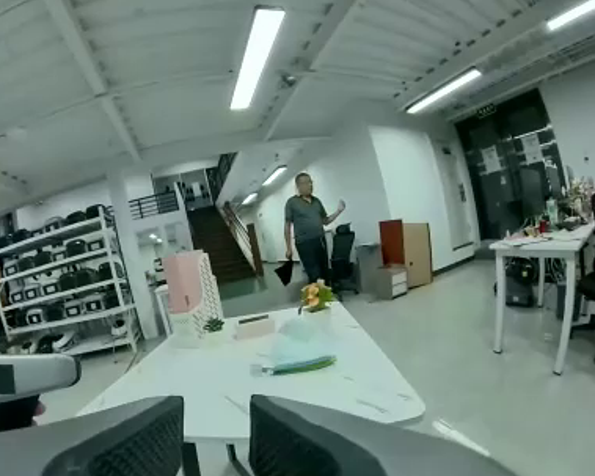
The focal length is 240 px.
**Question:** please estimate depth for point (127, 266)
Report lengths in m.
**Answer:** The camera is 2.767m from point (127, 266).

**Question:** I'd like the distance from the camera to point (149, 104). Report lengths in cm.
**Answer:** Approximately 222.4cm.

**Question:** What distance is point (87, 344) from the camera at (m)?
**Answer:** It's 2.131m away.

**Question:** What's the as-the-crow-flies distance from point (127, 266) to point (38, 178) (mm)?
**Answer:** Close to 2052mm.

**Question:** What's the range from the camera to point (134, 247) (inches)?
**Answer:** 112.3in, roughly.

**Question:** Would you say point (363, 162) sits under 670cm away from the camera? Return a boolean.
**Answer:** True

